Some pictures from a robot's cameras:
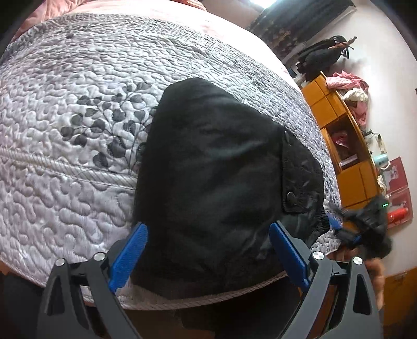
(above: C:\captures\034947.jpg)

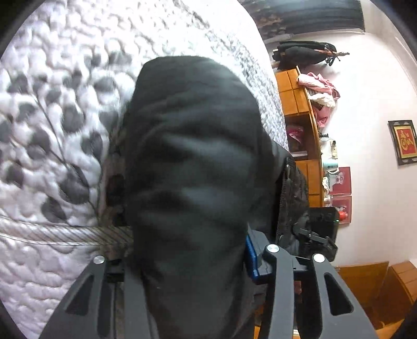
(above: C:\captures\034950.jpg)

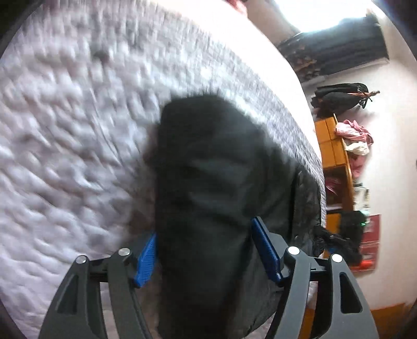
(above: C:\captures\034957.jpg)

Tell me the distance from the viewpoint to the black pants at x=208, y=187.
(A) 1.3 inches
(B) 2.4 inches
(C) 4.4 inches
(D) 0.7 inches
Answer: (C) 4.4 inches
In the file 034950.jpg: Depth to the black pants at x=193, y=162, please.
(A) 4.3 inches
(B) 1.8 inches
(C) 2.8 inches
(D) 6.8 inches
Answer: (C) 2.8 inches
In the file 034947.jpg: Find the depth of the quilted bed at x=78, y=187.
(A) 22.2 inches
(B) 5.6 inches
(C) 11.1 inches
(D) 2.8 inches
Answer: (B) 5.6 inches
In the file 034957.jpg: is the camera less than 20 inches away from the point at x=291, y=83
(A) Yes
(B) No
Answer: (B) No
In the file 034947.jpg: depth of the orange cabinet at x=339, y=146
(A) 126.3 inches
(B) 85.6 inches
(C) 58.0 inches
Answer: (C) 58.0 inches
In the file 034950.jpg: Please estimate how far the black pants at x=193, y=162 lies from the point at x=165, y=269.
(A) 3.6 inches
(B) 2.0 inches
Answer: (B) 2.0 inches
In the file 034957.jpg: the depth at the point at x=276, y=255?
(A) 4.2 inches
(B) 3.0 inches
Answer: (B) 3.0 inches
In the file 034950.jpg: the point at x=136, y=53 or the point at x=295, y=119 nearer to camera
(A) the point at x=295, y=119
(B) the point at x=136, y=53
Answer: (B) the point at x=136, y=53
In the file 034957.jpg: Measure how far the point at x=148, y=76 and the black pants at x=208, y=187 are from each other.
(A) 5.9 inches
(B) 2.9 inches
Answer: (A) 5.9 inches
